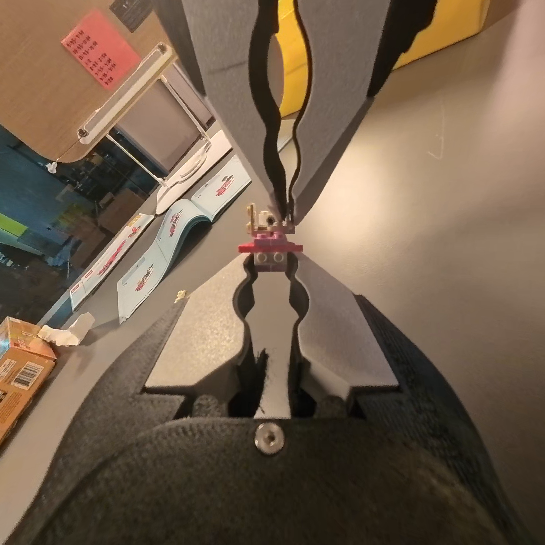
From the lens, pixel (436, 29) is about 24 centimeters away.
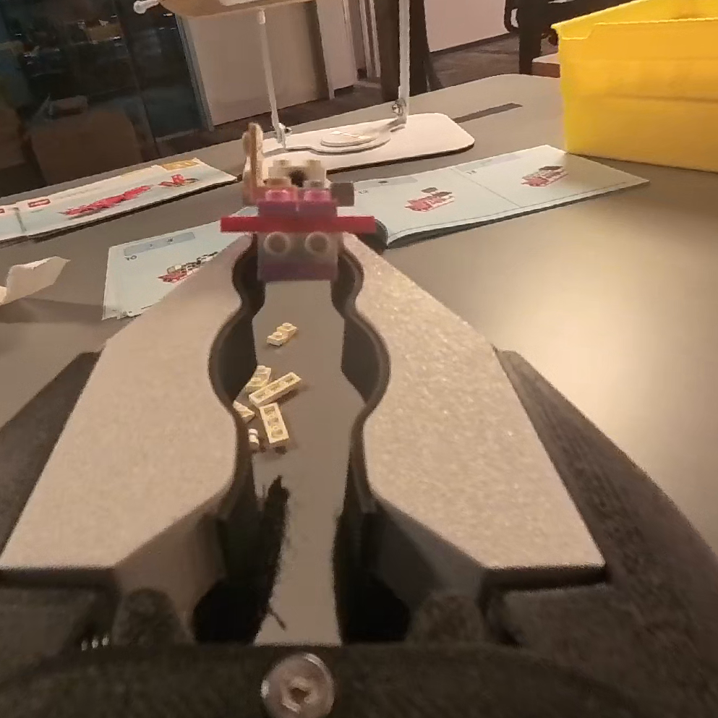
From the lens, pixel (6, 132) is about 264 centimeters away.
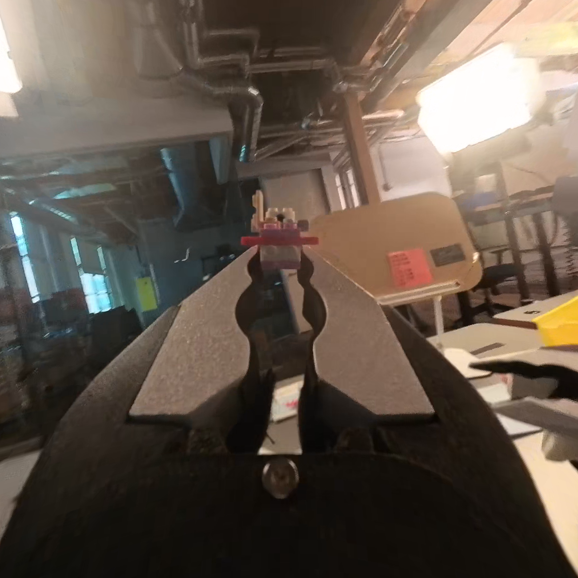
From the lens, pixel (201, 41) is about 239 centimeters away.
